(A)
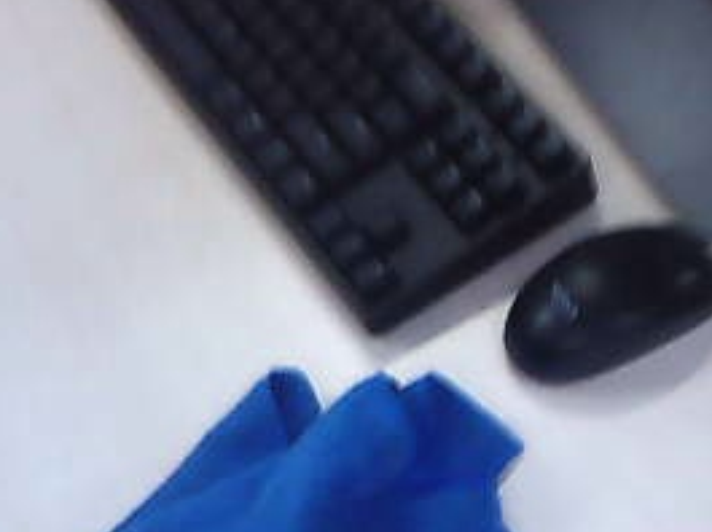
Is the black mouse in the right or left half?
Right
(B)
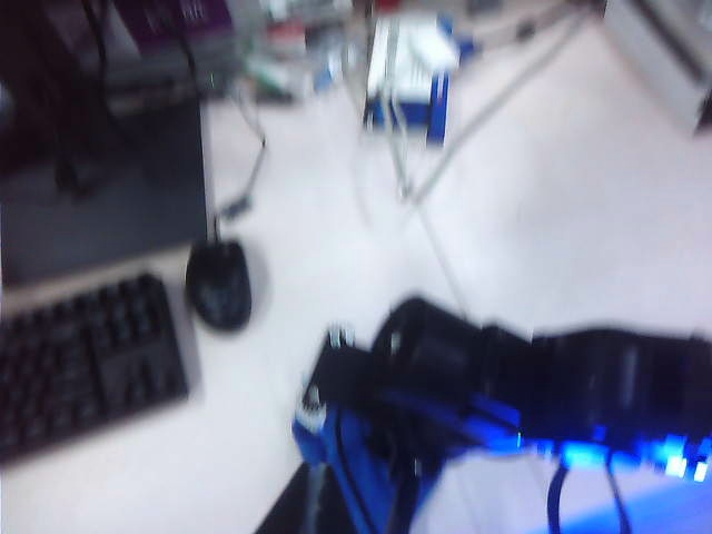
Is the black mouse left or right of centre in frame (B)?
Left
